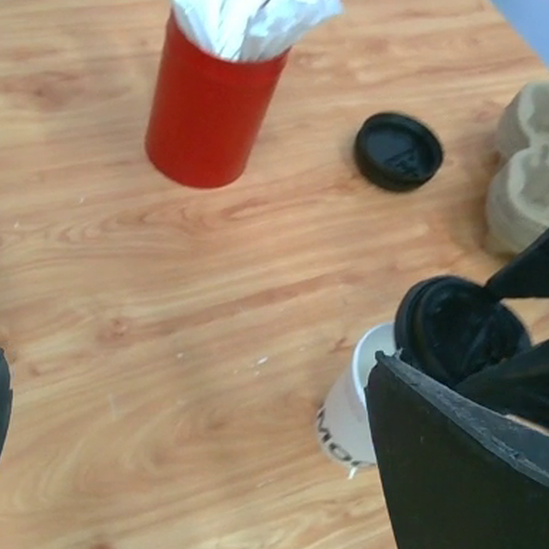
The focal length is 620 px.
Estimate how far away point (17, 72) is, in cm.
63.2
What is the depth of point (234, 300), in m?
0.546
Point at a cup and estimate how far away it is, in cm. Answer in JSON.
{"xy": [216, 91], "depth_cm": 50.2}
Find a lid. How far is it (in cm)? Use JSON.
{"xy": [399, 153], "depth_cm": 65.9}
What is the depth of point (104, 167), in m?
0.591
